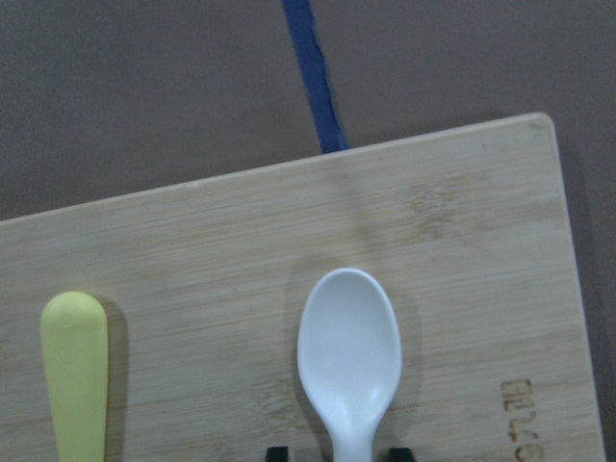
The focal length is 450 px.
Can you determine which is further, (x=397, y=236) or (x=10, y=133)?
(x=10, y=133)

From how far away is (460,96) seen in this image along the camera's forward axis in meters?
0.166

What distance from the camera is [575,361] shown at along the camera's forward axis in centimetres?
15.3

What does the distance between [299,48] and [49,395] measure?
0.512ft

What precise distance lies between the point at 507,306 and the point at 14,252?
17.6 centimetres

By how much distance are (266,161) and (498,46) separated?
0.313 feet

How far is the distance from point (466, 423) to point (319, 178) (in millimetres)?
100

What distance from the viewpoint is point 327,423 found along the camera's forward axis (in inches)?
5.80

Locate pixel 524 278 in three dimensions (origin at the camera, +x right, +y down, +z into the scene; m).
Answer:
(0.073, 0.015, 0.152)

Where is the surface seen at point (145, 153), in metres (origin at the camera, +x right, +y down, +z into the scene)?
(-0.063, -0.031, 0.174)

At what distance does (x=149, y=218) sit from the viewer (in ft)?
0.524

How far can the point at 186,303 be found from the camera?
0.161 metres

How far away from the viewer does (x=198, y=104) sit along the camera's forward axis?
0.565 feet

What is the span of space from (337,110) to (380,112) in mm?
16

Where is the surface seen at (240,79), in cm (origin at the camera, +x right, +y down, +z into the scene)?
(-2.6, -5.9, 17.1)

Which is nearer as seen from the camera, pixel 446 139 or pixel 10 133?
pixel 446 139

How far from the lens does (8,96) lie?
0.577ft

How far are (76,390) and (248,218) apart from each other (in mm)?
87

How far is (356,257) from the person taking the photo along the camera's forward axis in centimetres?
15.6

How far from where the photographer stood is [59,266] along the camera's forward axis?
0.533 feet
